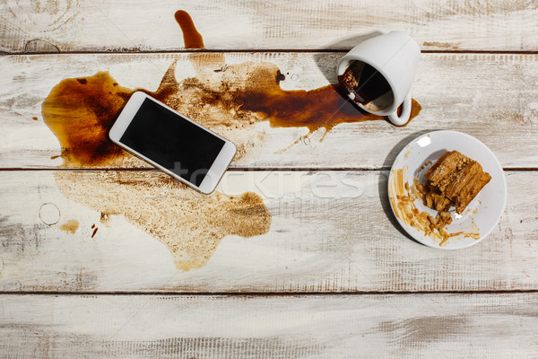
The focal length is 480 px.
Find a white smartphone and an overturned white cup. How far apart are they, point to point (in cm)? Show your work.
White smartphone: pixel (172, 143), depth ≈ 56.7 cm
Overturned white cup: pixel (381, 74), depth ≈ 53.7 cm
Difference across the image ≈ 24.9 cm
Depth difference = 56.7 − 53.7 = 3.0 cm
Distance = √(difference across the image² + depth difference²) = √(24.9² + 3.0²) = 25.1 cm
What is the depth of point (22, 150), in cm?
58.9
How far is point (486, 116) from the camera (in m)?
0.587
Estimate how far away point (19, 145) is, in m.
0.589
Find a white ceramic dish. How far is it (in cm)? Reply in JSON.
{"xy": [479, 205], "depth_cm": 55.3}
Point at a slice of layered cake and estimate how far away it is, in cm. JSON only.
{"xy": [453, 182], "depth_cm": 53.2}
